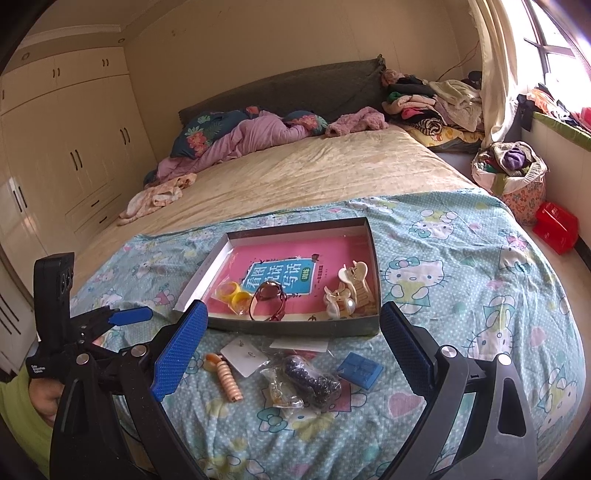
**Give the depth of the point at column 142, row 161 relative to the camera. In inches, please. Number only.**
90.9

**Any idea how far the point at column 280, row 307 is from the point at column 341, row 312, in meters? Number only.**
0.083

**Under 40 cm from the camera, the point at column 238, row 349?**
Yes

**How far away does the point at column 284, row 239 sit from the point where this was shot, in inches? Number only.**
18.2

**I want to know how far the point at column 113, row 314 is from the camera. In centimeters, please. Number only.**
20.0

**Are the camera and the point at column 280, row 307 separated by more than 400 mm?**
No

